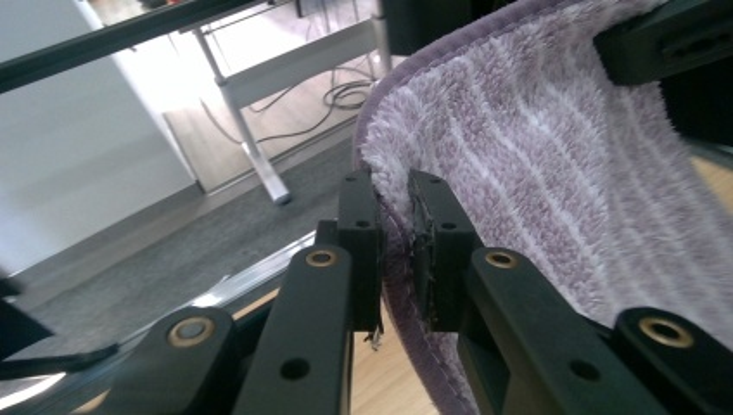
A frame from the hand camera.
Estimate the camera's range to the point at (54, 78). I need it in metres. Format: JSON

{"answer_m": 1.102}

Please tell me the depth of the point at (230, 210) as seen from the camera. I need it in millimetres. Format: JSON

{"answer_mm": 1499}

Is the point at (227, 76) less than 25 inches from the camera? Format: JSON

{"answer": false}

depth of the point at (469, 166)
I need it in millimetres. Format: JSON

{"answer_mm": 117}

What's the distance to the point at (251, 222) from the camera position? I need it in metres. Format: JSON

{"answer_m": 1.432}

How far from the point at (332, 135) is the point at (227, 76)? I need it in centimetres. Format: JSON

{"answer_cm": 51.5}

